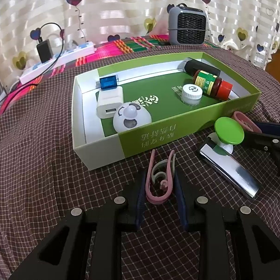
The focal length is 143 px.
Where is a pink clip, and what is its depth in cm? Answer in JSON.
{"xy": [159, 180], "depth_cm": 11.8}
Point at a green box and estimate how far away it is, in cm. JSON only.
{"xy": [182, 133], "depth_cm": 14.2}
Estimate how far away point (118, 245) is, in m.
0.05
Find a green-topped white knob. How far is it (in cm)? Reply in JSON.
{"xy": [228, 132], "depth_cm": 12.3}
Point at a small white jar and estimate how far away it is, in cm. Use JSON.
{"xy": [191, 94], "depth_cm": 16.8}
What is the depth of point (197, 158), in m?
0.14
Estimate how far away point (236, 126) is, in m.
0.13
